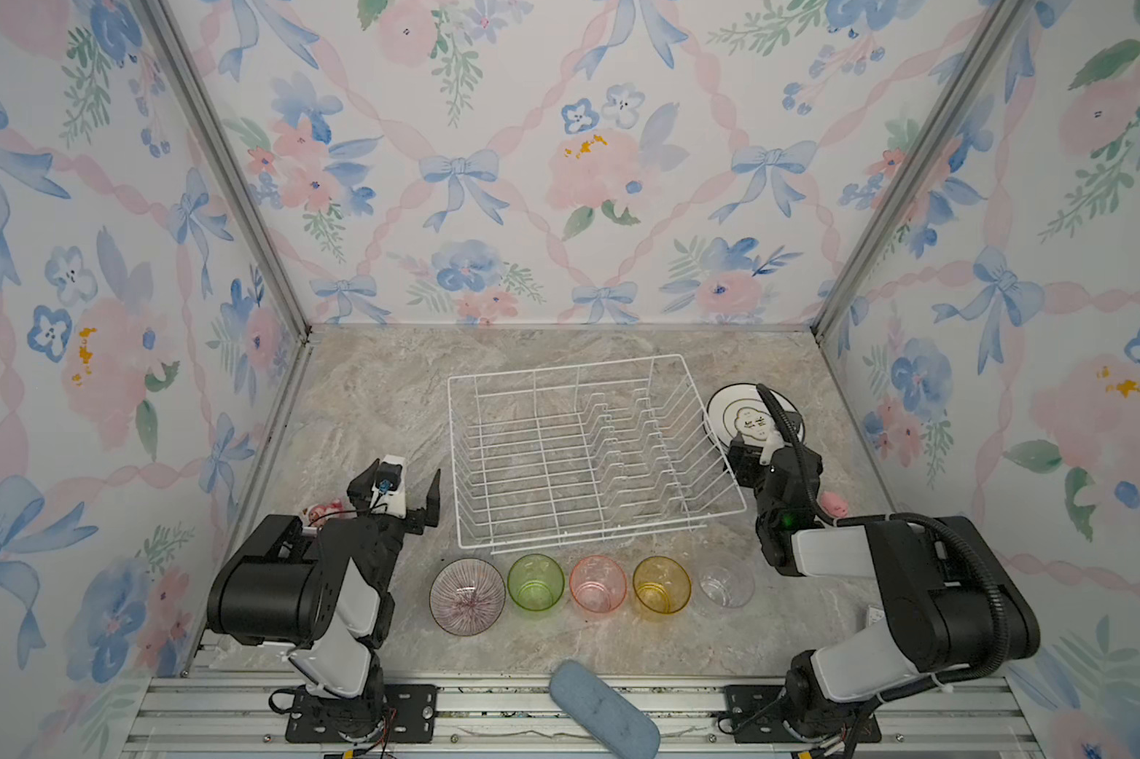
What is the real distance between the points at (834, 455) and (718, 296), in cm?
40.7
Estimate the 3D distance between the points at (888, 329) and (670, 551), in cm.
61.1
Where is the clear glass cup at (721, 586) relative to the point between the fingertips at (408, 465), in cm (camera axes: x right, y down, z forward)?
50.2, 18.9, -2.0
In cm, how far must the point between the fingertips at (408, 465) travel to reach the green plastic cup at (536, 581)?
27.7
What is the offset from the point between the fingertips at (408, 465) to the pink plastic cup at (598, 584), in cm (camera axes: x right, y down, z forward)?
30.7, 18.5, -2.3
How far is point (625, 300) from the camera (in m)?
1.215
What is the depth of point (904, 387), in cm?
100.1
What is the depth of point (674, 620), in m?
0.839
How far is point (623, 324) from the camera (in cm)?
126.8
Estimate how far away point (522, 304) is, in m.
1.217
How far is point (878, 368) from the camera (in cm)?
107.5
